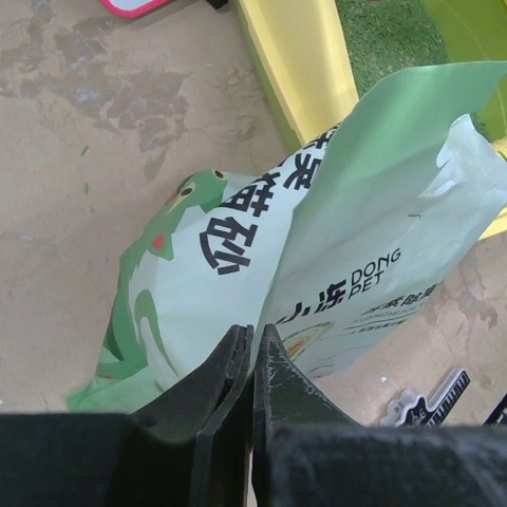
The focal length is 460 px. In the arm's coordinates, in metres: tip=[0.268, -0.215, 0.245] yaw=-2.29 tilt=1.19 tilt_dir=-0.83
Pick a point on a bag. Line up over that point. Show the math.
Bag: at (374, 211)
Where the gripper would land: (191, 384)
Offset right in the picture ≈ 0.038 m
Offset up in the picture ≈ 0.042 m
Picture right, in the arm's axes = (cos(yaw), sin(yaw)) = (cos(-2.29), sin(-2.29)) = (-0.659, -0.752)
Picture up, in the arm's axes = (-sin(yaw), cos(yaw)) = (0.752, -0.659)
Move = offset right * picture right + offset up * picture up = 0.038 * (-0.659, -0.752) + 0.042 * (0.752, -0.659) = (0.007, -0.056) m
New position = tip + move = (0.268, -0.215) + (0.007, -0.056) = (0.275, -0.271) m
Length of the move = sqrt(0.007^2 + (-0.056)^2) = 0.056 m
Lined up to begin with (within 0.02 m)? 0.056 >= 0.02, so no
